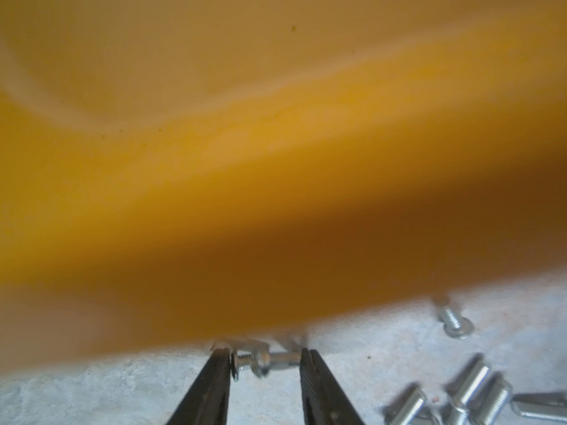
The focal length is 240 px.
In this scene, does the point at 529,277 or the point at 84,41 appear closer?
the point at 84,41

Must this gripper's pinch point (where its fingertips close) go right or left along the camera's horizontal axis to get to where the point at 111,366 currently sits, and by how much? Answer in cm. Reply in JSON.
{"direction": "left", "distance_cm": 6.9}

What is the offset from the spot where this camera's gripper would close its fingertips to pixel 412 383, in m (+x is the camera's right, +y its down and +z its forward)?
(0.059, 0.012, 0.005)

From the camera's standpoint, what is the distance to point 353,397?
10.1cm

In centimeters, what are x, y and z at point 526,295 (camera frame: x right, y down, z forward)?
(8.3, 2.6, 8.6)

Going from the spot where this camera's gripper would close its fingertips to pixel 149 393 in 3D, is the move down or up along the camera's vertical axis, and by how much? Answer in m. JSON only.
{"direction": "down", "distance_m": 0.023}

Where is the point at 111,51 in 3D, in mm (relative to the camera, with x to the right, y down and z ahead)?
(-46, -40, 61)

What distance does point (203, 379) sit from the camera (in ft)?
0.236

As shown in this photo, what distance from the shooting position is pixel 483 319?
0.291 feet

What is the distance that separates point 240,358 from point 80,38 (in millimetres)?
104

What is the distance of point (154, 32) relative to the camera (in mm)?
60

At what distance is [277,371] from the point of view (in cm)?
9.3

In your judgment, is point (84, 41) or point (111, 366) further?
point (111, 366)

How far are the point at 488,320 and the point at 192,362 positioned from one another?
113mm

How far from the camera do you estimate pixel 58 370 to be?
9.6 cm

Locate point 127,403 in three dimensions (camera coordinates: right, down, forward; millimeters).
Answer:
(-73, 83, 103)

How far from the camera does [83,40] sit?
0.196 ft

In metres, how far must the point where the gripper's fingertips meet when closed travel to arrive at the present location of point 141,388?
0.061

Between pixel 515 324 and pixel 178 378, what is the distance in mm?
132

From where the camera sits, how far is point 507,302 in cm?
8.7

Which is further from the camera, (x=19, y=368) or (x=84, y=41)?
(x=19, y=368)

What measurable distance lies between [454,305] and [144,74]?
12.1 cm

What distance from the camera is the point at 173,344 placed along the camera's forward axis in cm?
8.9

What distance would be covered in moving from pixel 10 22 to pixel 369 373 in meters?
0.152

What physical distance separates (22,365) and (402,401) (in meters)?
0.164
